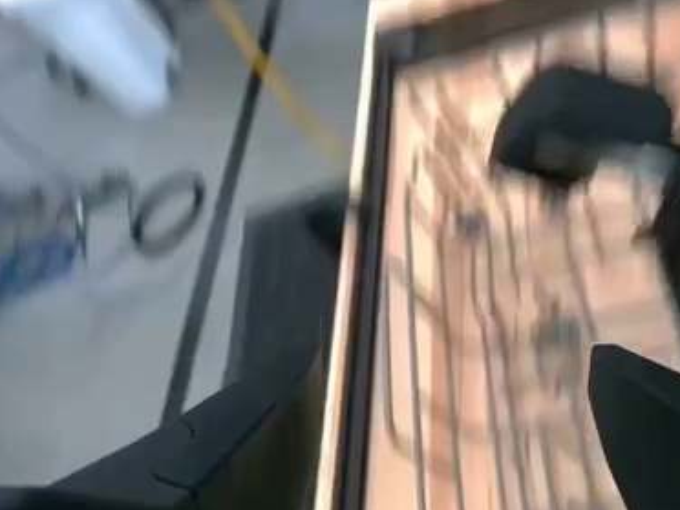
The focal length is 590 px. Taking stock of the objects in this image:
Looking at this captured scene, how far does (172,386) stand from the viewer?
1.758 metres

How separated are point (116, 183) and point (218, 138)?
476 millimetres

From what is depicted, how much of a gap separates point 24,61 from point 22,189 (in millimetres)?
1172

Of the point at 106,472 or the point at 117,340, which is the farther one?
the point at 117,340

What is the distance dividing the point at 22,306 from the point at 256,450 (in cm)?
250.2

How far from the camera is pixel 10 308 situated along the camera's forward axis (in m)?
2.323

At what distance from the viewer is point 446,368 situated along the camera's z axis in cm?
47.9

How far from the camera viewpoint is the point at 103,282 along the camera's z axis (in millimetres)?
2164

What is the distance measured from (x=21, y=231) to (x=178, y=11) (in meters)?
1.311

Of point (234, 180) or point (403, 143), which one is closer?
point (403, 143)

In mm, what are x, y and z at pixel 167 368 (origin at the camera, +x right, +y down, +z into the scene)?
(-500, 335, 1806)

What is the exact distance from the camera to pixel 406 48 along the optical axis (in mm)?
712

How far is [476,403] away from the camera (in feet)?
1.482

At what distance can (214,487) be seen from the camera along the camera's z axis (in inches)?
2.42

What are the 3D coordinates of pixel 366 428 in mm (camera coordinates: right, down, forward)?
(23, 143, 485)

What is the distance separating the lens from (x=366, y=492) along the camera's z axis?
45.7cm

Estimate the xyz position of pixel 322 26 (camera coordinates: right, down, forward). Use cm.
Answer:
(-6.2, -91.8, 242.1)

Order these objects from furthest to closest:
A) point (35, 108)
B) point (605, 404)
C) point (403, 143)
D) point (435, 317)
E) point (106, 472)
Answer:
point (35, 108)
point (403, 143)
point (435, 317)
point (605, 404)
point (106, 472)

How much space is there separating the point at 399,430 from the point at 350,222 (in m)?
0.218

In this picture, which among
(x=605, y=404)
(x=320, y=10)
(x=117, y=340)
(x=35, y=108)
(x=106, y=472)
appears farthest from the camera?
(x=35, y=108)

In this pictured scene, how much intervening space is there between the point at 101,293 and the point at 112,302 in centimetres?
7.8

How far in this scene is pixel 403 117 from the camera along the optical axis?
2.201 ft

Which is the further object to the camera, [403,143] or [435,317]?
[403,143]
